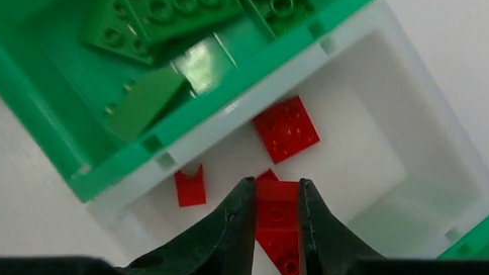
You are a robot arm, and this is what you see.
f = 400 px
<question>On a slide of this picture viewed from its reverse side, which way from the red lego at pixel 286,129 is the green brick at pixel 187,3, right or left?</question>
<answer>Right</answer>
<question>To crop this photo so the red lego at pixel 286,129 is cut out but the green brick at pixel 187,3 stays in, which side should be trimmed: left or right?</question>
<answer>Right</answer>
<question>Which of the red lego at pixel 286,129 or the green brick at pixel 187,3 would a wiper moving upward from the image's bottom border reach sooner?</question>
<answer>The red lego</answer>
